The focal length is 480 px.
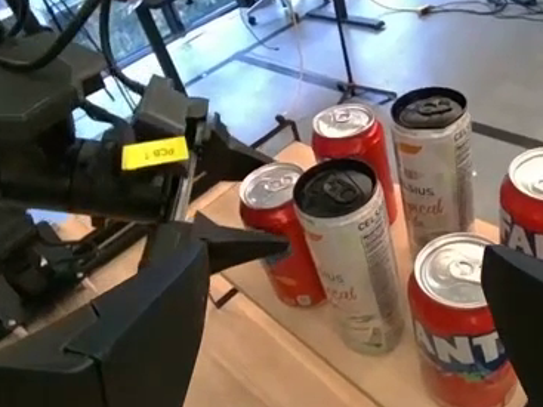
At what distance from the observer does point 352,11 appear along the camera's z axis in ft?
11.718

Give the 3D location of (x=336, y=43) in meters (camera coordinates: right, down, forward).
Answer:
(0.454, -1.103, 3.218)

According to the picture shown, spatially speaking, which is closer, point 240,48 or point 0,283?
point 0,283

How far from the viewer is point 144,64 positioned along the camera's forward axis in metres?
3.690

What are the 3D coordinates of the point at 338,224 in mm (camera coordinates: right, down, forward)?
(40, 12, 285)

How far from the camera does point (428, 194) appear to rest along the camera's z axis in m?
0.352

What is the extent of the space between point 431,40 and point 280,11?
148.7 centimetres

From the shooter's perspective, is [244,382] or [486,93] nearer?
[244,382]

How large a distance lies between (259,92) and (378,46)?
835mm

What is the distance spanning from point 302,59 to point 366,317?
3.008 m

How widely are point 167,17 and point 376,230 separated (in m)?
3.863

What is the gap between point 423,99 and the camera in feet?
1.122

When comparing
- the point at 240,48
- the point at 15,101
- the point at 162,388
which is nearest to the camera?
the point at 162,388

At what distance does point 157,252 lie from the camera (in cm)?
30.4

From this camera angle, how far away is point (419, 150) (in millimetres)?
327

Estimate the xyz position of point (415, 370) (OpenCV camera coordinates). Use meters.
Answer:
(0.109, 0.125, 0.358)

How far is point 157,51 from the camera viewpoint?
2671mm

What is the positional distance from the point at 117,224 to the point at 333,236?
623 mm

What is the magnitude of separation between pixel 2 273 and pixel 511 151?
1.905 metres

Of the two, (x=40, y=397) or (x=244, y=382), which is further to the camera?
(x=244, y=382)

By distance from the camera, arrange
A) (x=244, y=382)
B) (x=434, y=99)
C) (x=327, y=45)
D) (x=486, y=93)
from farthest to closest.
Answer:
(x=327, y=45) > (x=486, y=93) > (x=244, y=382) > (x=434, y=99)

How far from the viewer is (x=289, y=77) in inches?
118.32

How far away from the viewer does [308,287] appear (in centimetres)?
42.1
